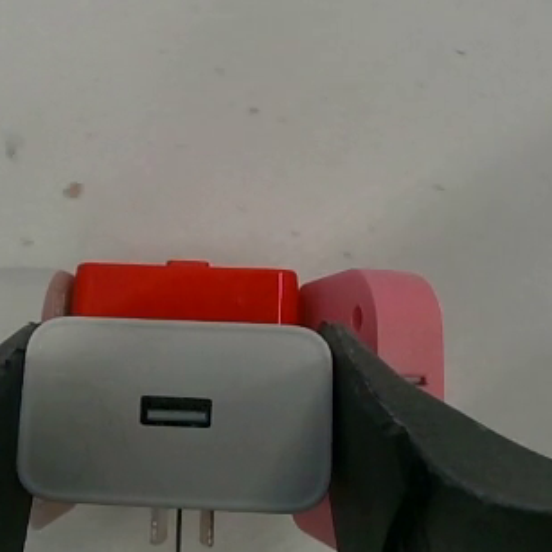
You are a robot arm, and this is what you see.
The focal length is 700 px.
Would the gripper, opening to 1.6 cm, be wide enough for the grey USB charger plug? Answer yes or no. No.
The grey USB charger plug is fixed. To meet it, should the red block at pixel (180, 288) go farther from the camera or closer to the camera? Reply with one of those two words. closer
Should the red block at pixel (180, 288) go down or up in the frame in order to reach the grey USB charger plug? down
